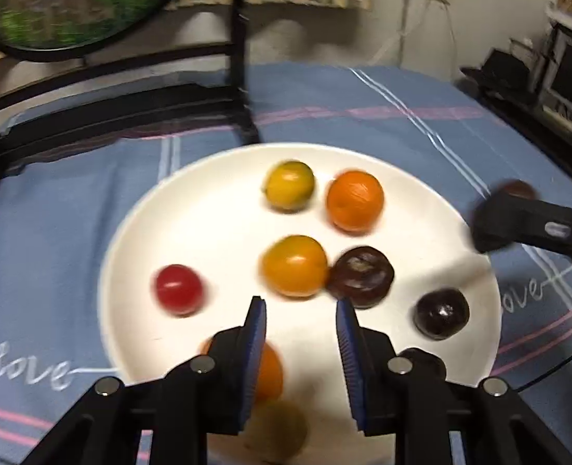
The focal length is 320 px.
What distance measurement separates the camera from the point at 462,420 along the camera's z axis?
63mm

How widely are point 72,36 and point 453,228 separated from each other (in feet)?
1.32

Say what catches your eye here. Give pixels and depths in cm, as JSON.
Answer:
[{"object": "larger orange", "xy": [272, 372], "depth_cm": 14.1}, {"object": "small yellow-green fruit", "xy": [275, 430], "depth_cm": 12.0}, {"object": "white plate", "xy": [129, 257], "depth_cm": 19.2}, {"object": "red tomato", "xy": [178, 290], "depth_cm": 17.2}, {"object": "blue tablecloth", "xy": [39, 257], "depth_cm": 20.9}, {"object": "orange-yellow fruit", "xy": [294, 265], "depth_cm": 18.4}]

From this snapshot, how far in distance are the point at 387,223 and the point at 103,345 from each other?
0.746ft

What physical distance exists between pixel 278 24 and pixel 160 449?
1051mm

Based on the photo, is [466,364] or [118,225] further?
[118,225]

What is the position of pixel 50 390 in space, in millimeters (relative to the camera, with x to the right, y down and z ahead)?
(-149, 100, 141)

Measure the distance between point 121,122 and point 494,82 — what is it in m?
1.18

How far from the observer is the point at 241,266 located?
218mm

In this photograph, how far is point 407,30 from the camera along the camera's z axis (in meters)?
0.92

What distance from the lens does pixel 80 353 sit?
0.16 m

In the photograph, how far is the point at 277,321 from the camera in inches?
7.50

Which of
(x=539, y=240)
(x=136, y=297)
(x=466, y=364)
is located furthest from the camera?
(x=136, y=297)

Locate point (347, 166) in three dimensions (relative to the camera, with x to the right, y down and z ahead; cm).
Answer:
(5.4, -5.8, 27.4)

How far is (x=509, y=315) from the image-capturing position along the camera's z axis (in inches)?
7.65

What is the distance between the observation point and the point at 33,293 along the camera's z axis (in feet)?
0.61

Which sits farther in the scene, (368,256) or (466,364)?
(368,256)

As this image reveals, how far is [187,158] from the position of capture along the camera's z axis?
0.32m
